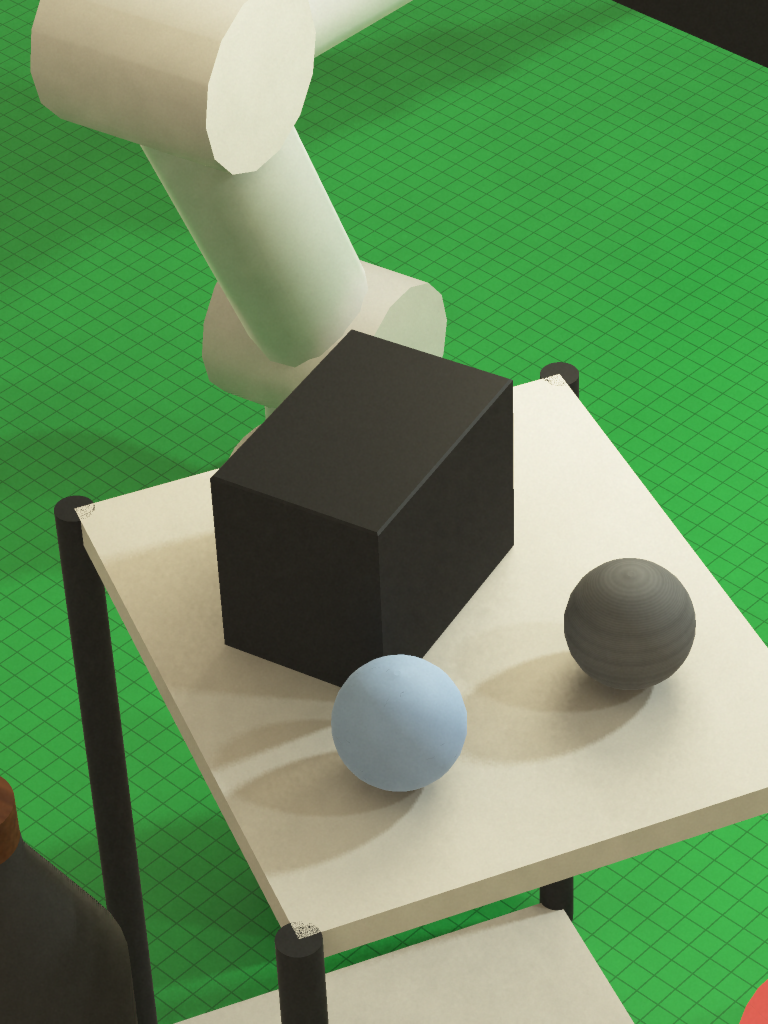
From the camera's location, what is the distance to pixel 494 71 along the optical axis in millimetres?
1843

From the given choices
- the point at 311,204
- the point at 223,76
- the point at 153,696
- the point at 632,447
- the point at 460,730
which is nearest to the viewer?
the point at 460,730

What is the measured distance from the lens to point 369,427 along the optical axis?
38.76 inches

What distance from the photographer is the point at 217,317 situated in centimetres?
143.2

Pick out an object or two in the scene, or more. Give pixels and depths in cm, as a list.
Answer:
- box (364, 509): 95.3 cm

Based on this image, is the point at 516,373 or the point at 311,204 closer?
the point at 311,204

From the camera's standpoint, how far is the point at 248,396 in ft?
4.769

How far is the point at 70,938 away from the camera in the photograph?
96.4cm

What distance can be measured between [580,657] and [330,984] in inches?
13.49

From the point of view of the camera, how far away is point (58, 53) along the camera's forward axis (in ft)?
4.051

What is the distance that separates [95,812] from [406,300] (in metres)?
0.350

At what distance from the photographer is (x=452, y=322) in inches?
64.84

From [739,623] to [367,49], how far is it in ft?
3.019

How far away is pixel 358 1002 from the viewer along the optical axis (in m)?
1.263

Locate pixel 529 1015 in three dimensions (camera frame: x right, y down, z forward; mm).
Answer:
(60, 208, 1255)

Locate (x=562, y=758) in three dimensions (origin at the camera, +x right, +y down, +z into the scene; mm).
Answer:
(57, 79, 969)

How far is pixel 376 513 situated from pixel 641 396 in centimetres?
65.8
